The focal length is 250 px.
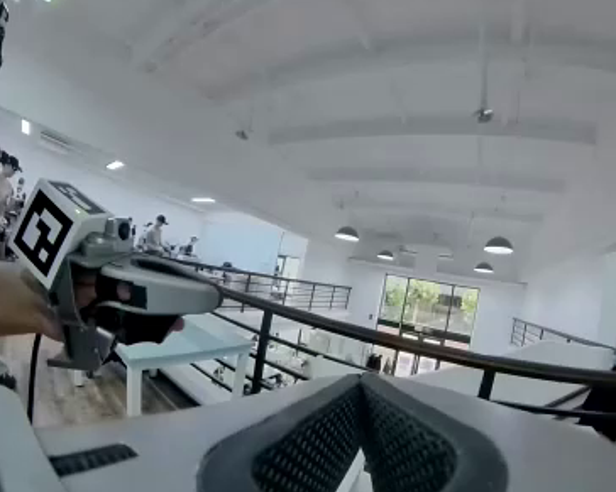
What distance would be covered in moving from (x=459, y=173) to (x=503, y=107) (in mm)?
1850

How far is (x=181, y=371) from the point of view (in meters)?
2.29

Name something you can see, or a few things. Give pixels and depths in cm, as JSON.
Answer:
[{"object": "dark railing", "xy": [495, 360], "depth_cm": 99.3}]

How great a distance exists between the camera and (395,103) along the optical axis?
3.33 metres

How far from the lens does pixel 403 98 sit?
3189 mm

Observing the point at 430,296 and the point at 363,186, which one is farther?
the point at 430,296

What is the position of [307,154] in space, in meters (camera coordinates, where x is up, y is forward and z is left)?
(1.987, 5.425, 0.055)

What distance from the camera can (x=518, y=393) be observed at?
72.73 inches

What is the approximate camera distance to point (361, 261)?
24.906 ft

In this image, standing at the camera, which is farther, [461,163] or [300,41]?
[461,163]

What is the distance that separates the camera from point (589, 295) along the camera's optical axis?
93.79 inches

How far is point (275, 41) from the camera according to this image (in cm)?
280.4

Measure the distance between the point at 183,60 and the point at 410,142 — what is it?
3899 mm

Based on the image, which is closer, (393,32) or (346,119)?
(393,32)

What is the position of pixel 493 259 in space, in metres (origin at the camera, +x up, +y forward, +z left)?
(-0.363, 5.903, -5.124)

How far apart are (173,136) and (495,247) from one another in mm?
6488

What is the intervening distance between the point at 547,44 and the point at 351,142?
3.46 metres

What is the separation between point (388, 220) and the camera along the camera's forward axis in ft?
22.48
